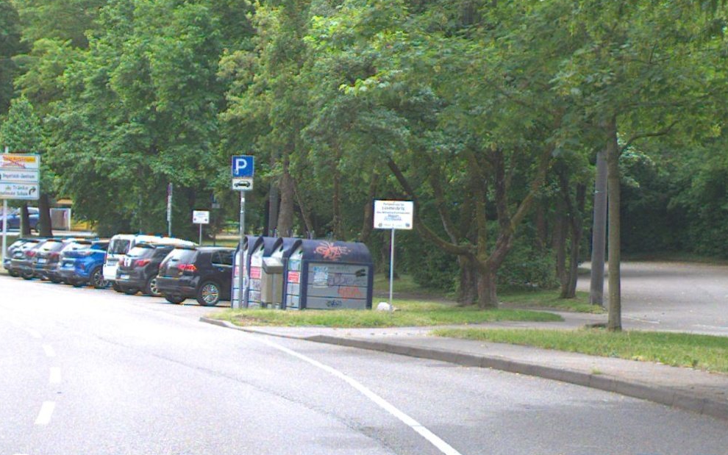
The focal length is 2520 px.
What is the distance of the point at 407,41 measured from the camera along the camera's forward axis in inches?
1495

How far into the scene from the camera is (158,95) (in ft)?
249

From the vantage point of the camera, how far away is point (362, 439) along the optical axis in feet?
68.1

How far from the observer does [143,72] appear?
7494 cm

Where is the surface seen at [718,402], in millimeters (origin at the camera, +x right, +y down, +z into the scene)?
(3337, 1636, 23689)

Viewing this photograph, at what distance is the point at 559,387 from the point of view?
91.5ft

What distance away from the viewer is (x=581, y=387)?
90.3ft

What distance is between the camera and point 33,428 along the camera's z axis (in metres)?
21.7

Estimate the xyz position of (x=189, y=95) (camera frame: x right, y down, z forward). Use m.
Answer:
(-5.00, -3.74, 72.22)

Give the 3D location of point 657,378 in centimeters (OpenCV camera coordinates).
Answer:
(314, 161, 2697)

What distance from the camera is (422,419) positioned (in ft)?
75.0

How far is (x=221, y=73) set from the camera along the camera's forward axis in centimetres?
7188

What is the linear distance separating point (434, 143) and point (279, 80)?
10.1 m
